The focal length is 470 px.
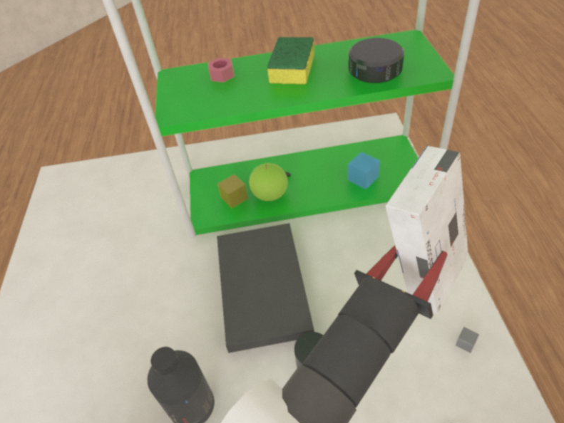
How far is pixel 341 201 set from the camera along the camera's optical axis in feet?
2.901

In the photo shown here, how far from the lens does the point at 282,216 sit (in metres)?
0.880

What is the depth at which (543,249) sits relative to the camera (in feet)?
5.250

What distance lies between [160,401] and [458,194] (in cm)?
42.9

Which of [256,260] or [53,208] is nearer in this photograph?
[256,260]

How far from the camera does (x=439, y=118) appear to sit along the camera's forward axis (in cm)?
213.0

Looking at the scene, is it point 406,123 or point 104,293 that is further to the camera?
point 406,123

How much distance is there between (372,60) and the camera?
0.707 metres

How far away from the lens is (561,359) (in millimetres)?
1342

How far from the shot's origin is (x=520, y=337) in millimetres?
1395

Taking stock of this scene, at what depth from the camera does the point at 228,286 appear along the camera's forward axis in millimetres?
769

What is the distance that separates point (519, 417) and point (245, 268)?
447 millimetres

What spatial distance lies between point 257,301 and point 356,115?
162.2cm

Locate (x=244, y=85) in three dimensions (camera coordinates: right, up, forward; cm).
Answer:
(-6.1, 20.4, 75.6)

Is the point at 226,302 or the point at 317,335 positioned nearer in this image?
the point at 317,335

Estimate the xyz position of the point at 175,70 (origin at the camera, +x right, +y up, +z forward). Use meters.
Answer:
(-0.182, 0.241, 0.806)

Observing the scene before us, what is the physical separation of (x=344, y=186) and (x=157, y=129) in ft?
1.246
